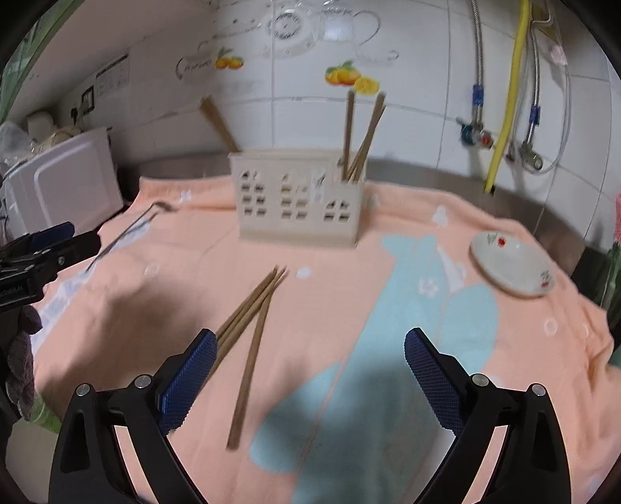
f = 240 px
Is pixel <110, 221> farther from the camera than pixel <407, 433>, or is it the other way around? pixel <110, 221>
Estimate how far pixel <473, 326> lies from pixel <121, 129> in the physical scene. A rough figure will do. approx. 88 centimeters
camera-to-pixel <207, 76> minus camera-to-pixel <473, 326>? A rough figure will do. approx. 13 centimeters
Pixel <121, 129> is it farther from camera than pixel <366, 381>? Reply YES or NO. YES
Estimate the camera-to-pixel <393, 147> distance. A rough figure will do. approx. 41 centimeters
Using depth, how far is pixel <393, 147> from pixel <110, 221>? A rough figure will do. approx. 64 centimeters
